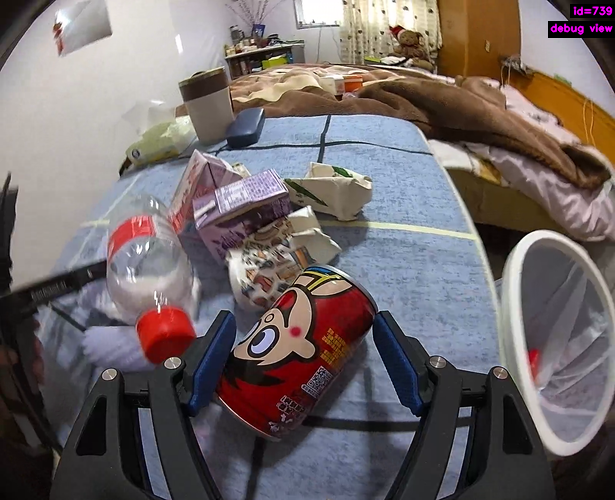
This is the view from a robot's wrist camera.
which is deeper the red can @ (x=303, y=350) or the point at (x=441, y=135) The point at (x=441, y=135)
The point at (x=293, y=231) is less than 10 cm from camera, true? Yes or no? No
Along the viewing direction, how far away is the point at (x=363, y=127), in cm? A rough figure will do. 33 cm
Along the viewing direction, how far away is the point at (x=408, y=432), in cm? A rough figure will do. 9 cm
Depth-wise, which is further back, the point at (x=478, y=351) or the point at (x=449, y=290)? The point at (x=449, y=290)
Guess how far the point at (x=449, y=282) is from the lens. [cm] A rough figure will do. 15 cm
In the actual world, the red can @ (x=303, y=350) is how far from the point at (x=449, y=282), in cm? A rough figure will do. 12 cm
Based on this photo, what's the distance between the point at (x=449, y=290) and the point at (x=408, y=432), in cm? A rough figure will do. 10 cm
